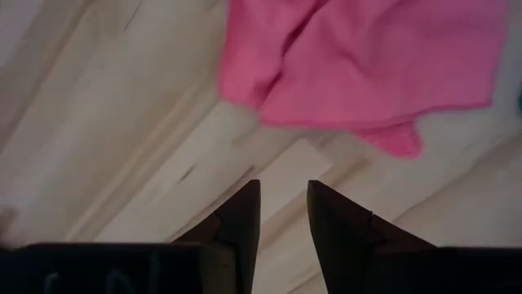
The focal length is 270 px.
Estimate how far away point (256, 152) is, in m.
0.239
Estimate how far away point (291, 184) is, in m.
0.253
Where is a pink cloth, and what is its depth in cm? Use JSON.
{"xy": [351, 65], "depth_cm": 18.0}
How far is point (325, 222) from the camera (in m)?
0.084
